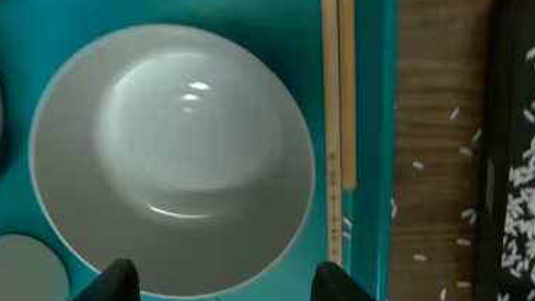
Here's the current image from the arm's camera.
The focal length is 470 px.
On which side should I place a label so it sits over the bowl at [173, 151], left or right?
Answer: left
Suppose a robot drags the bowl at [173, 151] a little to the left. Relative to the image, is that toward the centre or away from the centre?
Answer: away from the centre
